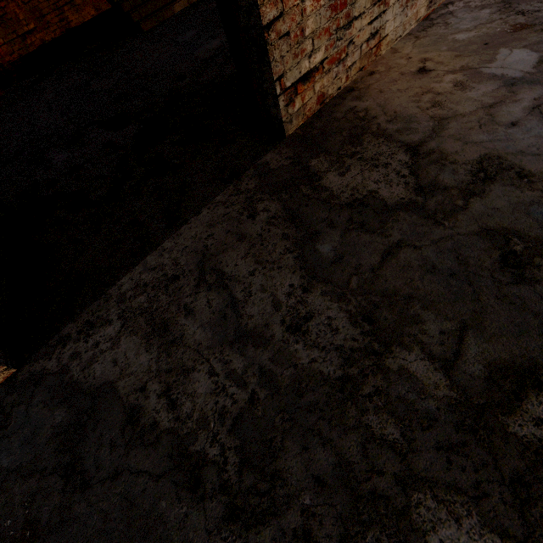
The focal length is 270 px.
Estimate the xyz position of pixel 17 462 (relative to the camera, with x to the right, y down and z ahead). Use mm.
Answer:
(-1223, 921, 1307)

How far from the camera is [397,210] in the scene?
1.55 meters

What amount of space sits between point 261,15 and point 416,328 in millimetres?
1913

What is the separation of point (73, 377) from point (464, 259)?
6.95 feet

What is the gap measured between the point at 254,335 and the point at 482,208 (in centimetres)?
136

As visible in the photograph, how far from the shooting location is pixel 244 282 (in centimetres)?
154

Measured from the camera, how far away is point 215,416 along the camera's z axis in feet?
3.94

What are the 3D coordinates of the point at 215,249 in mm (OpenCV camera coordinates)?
(-361, -144, 1736)

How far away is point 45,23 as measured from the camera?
22.4 ft

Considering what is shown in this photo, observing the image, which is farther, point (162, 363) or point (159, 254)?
point (159, 254)

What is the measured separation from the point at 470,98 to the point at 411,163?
760 millimetres

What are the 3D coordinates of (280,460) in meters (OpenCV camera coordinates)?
(0.03, 0.74, 1.06)

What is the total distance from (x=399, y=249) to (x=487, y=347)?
57cm

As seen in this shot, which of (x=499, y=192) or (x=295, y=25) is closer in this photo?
(x=499, y=192)

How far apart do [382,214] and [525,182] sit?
74cm

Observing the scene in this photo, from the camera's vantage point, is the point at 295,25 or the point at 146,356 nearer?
the point at 146,356

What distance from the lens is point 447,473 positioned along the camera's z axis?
0.92 meters

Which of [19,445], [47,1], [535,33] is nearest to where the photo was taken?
[19,445]

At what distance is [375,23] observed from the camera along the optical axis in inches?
89.0

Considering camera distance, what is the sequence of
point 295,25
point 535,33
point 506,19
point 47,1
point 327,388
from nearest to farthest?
point 327,388, point 295,25, point 535,33, point 506,19, point 47,1

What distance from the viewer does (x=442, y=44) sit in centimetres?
237

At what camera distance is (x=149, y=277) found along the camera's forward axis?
1.74 meters

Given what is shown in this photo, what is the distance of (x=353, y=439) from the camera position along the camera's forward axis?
1036 mm
